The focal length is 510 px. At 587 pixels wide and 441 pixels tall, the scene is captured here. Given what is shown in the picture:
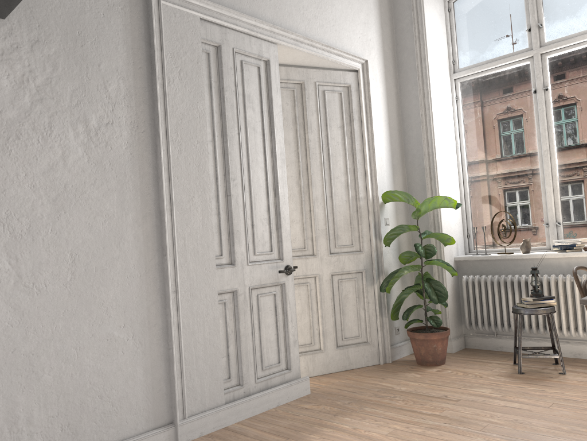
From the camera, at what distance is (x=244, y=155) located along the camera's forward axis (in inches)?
150

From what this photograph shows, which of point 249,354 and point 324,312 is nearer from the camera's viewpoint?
point 249,354

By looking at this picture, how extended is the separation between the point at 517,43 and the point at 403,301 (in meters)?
2.80

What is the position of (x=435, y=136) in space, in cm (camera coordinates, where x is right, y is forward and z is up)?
(144, 516, 90)

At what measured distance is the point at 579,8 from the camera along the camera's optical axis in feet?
15.4

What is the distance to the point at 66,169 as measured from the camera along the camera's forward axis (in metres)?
2.80

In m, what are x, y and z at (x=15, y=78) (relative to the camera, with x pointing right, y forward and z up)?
(-1.45, 2.65, 0.76)

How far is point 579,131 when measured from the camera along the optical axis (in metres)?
4.70

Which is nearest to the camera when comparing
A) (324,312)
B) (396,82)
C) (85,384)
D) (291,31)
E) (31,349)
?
(31,349)

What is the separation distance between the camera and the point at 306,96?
4.68 meters

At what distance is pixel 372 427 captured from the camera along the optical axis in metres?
3.21

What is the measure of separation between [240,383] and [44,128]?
6.86 ft

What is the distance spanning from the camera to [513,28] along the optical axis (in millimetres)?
5086

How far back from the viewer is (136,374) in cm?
300

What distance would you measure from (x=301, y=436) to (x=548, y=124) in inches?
146

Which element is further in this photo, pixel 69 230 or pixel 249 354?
pixel 249 354

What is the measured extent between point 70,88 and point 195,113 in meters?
0.85

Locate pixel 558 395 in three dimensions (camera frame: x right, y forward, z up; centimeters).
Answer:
(186, 357, -119)

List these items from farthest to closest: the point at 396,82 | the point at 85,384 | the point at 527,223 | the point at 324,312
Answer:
1. the point at 396,82
2. the point at 527,223
3. the point at 324,312
4. the point at 85,384

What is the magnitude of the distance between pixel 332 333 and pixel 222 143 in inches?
80.3

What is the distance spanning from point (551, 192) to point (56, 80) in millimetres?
4303

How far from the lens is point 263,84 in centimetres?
402

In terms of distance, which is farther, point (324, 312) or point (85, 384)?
point (324, 312)
